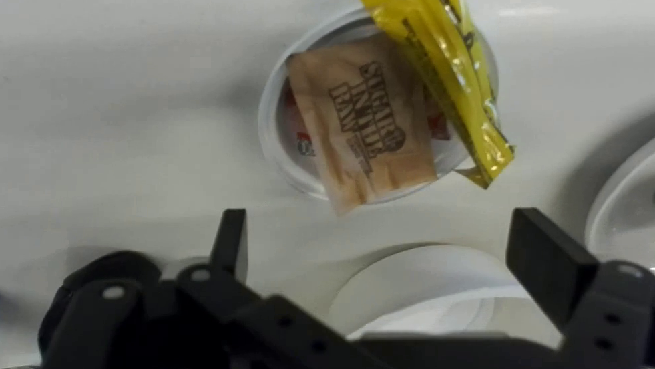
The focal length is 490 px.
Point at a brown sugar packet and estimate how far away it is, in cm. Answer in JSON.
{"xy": [366, 119], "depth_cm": 17.7}
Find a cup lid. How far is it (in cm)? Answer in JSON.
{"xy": [270, 119], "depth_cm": 20.0}
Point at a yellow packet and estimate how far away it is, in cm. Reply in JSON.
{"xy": [439, 62], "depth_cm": 16.1}
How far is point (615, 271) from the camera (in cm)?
11.4
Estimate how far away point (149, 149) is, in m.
0.21
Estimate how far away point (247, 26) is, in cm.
17.7
